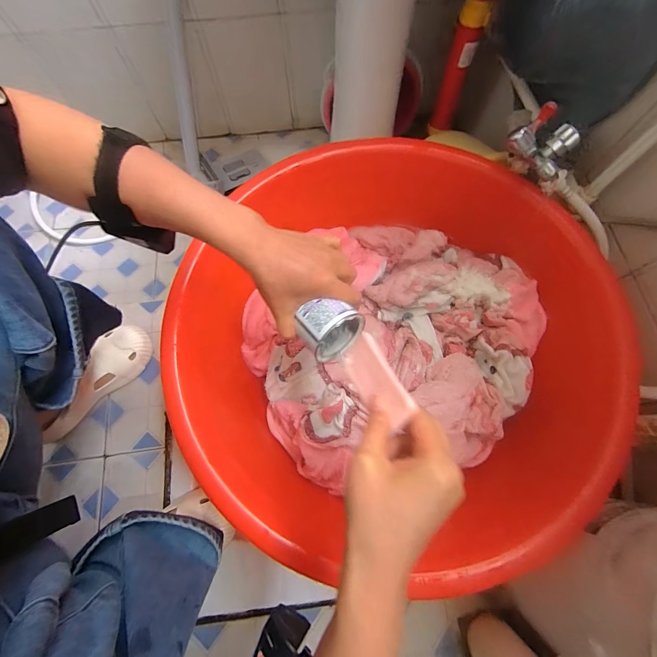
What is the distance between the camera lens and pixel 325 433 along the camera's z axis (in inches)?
18.22

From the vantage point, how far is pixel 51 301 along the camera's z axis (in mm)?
362

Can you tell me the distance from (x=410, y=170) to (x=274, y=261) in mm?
383

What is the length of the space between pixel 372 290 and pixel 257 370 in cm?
25.7

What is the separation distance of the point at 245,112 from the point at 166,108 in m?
0.213

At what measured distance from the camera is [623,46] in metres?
0.444

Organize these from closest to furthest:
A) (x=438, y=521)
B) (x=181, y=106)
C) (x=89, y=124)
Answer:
(x=438, y=521), (x=89, y=124), (x=181, y=106)

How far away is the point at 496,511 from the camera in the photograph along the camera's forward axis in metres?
0.401

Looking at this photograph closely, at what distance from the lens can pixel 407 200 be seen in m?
0.591

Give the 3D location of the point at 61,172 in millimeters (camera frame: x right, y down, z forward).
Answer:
(-220, -128, 249)

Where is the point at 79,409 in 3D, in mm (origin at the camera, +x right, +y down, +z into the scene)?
(-438, 144, 534)

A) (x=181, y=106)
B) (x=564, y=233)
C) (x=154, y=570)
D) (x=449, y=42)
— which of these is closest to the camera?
(x=154, y=570)

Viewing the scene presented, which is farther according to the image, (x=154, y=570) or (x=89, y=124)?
(x=154, y=570)

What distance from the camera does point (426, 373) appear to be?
19.38 inches

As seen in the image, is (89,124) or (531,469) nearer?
(89,124)

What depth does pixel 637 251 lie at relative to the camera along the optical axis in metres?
0.464

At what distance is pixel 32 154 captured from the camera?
23.7 cm

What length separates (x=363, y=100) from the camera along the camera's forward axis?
0.815 metres

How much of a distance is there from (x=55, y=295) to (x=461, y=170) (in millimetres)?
627

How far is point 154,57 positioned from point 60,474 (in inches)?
36.98

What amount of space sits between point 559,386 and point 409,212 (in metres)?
0.403

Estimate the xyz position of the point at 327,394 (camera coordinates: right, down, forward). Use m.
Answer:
(-0.001, 0.108, 0.500)

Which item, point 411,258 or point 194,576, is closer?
point 194,576
